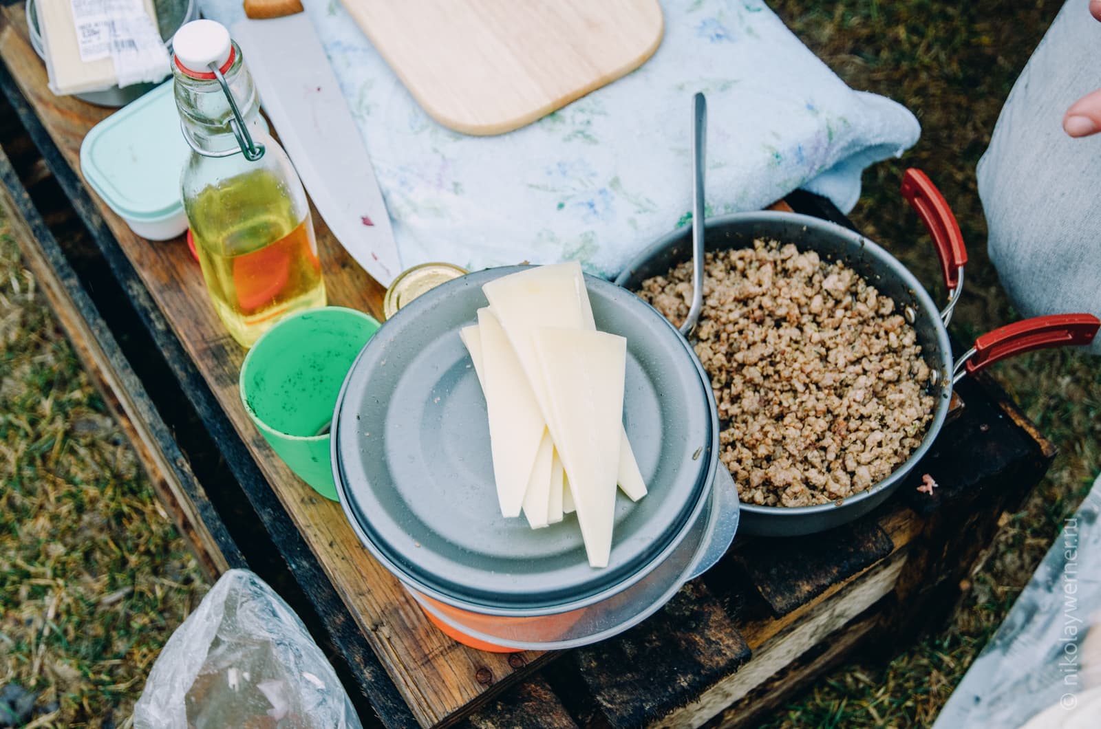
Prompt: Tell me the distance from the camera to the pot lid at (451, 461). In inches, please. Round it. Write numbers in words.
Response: twenty-five inches

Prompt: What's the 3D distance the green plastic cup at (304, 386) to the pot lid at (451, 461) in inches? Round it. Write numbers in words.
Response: six inches

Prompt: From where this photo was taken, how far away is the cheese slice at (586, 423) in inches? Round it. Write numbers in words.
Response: twenty-four inches

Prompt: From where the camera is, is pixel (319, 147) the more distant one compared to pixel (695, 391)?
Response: yes

